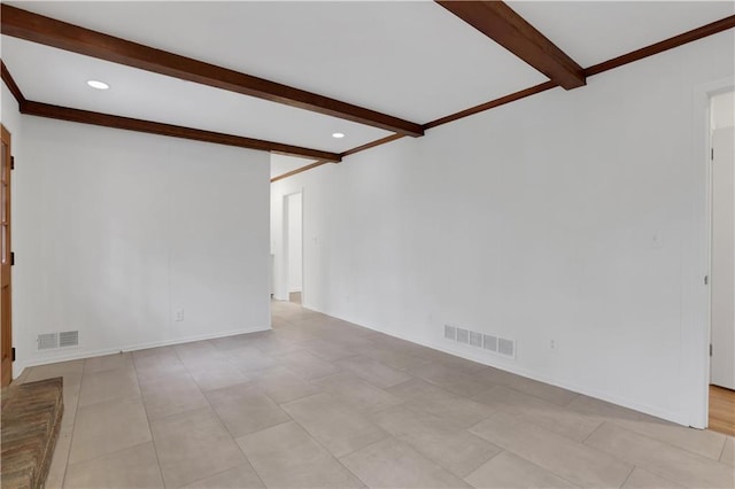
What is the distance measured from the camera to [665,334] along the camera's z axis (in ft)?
8.70

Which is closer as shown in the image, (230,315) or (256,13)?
(256,13)

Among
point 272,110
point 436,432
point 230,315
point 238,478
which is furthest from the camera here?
point 230,315

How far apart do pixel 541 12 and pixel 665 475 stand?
2.81m

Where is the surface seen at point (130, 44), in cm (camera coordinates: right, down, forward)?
(-167, -141, 255)

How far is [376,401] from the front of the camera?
2.97m

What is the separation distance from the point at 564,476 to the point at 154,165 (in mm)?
5044

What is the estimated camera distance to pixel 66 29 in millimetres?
2346

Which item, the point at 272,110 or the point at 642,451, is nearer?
the point at 642,451

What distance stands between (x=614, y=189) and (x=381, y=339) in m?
3.14

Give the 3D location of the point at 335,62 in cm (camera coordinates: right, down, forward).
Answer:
(-25, -145, 289)

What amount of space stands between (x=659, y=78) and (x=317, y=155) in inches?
166

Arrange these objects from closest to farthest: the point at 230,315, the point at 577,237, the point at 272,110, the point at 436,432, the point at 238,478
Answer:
the point at 238,478
the point at 436,432
the point at 577,237
the point at 272,110
the point at 230,315

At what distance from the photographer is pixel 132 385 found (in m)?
3.30

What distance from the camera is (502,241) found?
12.1 ft

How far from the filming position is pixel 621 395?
113 inches

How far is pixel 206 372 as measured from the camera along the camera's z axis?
363 cm

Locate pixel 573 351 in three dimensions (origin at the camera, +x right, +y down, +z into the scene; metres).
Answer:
(1.79, 0.93, 3.15)

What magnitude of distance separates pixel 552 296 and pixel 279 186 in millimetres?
5990

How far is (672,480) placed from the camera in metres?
1.99

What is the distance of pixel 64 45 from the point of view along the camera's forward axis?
2.41m

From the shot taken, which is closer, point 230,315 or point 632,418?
point 632,418

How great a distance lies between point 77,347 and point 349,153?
4283mm
